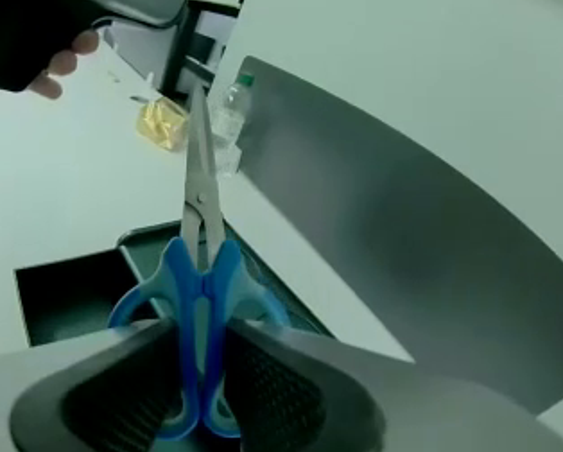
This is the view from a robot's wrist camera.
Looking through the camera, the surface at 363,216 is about 17.5 in away.
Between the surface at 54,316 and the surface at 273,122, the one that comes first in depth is the surface at 54,316.
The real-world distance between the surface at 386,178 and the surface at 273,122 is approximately 10.1 in.
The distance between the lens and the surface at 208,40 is 80.6 in.
